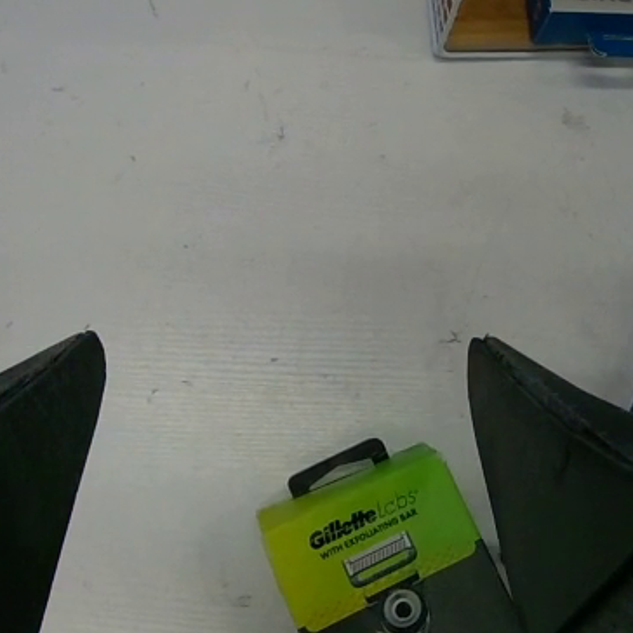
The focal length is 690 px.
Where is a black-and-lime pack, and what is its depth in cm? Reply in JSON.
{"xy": [378, 555], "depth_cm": 32.2}
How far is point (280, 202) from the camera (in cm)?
43.2
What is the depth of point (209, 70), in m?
0.459
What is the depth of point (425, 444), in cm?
35.5
